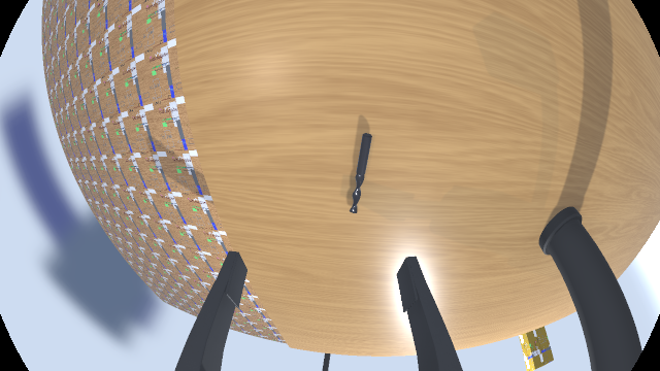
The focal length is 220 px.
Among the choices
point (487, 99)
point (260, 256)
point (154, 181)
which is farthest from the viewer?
point (154, 181)

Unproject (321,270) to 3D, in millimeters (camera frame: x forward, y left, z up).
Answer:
(306, 13, -125)

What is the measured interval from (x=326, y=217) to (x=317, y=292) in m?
0.18

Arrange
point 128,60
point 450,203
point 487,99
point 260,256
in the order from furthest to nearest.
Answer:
point 128,60
point 260,256
point 450,203
point 487,99

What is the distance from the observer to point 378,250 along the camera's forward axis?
0.27 metres

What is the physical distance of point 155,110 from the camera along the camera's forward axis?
1160mm

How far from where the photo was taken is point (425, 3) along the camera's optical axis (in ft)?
0.39

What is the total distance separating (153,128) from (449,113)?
1.83 metres

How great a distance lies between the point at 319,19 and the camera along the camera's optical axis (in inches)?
5.38

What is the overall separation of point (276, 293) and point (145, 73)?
5.425 feet

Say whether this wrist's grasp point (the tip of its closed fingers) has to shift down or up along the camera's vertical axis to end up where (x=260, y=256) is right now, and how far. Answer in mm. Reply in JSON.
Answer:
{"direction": "down", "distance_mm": 57}

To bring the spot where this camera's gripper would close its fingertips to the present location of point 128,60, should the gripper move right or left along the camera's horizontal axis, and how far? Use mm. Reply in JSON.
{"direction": "left", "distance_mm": 1477}

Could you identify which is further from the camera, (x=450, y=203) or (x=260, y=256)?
(x=260, y=256)

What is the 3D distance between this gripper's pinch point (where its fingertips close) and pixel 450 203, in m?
0.17

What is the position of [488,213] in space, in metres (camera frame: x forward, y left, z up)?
(0.216, -0.190, -0.034)

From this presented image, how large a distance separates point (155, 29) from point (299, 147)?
1585 millimetres

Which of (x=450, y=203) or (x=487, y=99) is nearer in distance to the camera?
(x=487, y=99)

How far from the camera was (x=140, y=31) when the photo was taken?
825 mm

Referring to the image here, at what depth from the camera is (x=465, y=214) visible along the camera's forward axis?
221 millimetres

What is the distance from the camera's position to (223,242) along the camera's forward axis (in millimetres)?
1829

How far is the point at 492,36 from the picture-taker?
4.66 inches

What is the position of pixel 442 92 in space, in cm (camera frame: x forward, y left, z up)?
(15.6, -9.4, 7.8)

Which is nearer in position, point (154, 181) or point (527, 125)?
point (527, 125)

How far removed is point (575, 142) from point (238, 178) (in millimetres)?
414

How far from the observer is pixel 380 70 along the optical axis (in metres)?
0.15

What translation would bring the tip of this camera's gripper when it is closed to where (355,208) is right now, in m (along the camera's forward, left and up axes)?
(0.102, -0.031, 0.024)

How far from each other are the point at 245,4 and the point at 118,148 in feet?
7.70
